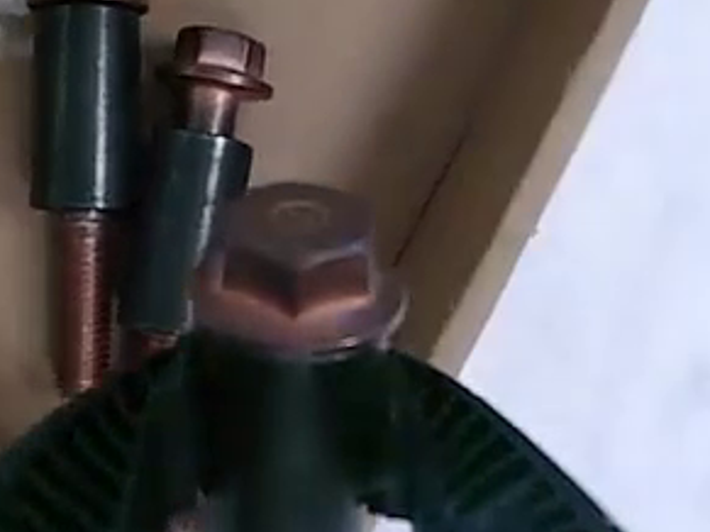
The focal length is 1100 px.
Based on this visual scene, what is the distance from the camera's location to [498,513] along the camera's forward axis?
0.331ft

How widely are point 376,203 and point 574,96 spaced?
0.05 meters

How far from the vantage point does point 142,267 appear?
185mm

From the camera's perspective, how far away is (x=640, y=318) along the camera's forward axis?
0.726 feet

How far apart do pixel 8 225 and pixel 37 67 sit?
0.03 meters

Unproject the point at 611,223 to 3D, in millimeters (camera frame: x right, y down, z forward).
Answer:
(51, -9, 220)

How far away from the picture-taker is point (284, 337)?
0.11 m

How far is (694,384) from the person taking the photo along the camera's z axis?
0.22m

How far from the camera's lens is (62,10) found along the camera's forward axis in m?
0.18

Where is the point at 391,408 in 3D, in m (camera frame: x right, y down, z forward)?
(0.004, 0.015, 0.119)

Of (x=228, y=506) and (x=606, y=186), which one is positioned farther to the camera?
(x=606, y=186)

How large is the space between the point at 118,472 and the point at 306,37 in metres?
0.12

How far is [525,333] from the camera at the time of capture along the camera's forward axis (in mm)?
217

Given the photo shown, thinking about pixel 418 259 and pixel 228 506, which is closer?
pixel 228 506

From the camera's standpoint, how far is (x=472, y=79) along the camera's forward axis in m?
0.21

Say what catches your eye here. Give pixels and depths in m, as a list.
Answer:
- sleeved bolt (294,303): 0.107 m

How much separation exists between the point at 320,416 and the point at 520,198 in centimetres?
6.8
